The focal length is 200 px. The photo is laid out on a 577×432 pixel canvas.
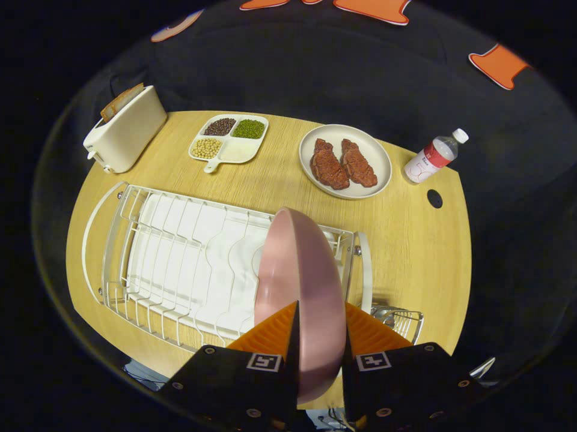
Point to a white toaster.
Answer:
[122,132]

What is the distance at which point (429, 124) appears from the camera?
0.348 meters

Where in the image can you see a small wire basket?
(402,318)

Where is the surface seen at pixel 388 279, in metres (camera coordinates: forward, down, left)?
(0.304, 0.133, -0.177)

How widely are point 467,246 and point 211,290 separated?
565 mm

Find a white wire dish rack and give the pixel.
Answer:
(180, 264)

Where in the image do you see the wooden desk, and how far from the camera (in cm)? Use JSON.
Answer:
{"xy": [409, 240], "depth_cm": 33.3}

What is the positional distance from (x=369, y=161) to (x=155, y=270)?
1.588 feet

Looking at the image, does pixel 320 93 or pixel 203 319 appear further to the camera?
pixel 320 93

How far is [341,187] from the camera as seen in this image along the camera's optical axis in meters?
0.346

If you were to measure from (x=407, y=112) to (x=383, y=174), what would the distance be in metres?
0.212

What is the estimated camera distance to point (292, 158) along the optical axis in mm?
376

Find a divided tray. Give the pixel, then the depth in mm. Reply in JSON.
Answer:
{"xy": [228, 138], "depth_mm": 365}

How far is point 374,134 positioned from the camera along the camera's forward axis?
0.458 metres

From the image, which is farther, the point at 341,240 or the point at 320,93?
the point at 320,93

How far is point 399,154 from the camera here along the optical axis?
1.345 ft

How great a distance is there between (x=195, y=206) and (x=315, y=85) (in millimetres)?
397

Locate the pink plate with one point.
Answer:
[300,269]

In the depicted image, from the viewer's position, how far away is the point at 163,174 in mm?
341

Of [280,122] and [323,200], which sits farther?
[280,122]

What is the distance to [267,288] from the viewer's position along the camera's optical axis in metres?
0.233

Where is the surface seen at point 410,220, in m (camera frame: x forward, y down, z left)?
(0.349, 0.009, -0.249)

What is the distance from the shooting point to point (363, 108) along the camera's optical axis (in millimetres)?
390
